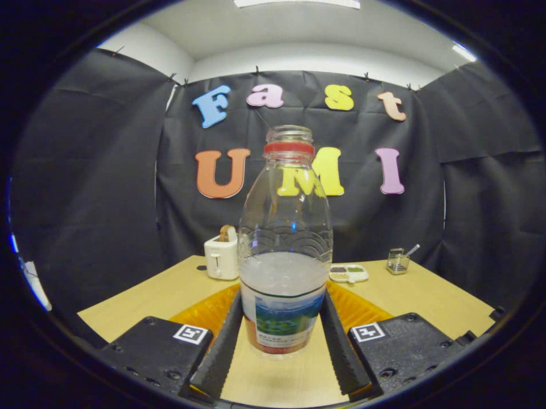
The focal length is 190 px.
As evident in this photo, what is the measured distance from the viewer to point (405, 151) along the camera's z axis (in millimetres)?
903

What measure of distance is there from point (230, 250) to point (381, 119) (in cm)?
123.1

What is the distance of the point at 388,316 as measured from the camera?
70 mm

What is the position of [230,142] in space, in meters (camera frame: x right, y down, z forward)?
(-0.246, -0.405, 0.995)

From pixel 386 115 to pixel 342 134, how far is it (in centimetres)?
41.0

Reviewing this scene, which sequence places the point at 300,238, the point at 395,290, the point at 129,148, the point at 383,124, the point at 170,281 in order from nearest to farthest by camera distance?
the point at 300,238 < the point at 395,290 < the point at 170,281 < the point at 129,148 < the point at 383,124

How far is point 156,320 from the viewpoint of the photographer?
6.3 cm

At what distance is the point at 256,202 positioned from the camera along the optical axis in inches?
3.94

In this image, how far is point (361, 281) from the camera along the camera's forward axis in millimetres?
569

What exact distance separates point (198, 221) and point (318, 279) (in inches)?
37.83

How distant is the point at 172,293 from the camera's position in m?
0.485

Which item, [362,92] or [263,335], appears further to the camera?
[362,92]

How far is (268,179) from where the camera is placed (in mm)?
100

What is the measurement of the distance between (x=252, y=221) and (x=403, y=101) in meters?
1.603

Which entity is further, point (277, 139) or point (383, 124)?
point (383, 124)

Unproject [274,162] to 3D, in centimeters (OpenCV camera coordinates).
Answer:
(0.1, -2.7, 10.2)

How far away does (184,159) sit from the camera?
98.6cm

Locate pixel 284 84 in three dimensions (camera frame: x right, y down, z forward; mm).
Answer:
(71, -954, 1028)

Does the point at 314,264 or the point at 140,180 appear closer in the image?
the point at 314,264

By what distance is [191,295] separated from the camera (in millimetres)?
489

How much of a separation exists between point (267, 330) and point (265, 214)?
0.084 meters

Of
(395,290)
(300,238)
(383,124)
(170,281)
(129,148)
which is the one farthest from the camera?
(383,124)

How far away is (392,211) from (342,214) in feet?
1.039
